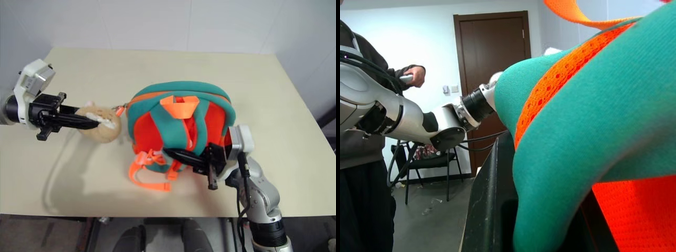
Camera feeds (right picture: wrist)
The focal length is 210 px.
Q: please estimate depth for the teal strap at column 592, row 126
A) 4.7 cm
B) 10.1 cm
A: A
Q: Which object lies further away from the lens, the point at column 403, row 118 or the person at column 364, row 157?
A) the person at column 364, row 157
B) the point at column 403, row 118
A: A
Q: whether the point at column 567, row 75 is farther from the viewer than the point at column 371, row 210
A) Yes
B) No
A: B
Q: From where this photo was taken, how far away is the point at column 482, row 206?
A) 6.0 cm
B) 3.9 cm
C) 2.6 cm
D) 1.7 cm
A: A
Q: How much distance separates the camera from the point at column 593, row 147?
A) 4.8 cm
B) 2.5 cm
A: A
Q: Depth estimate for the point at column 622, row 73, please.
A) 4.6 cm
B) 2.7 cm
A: A
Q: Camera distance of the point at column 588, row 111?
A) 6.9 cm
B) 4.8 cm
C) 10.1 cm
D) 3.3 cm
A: B
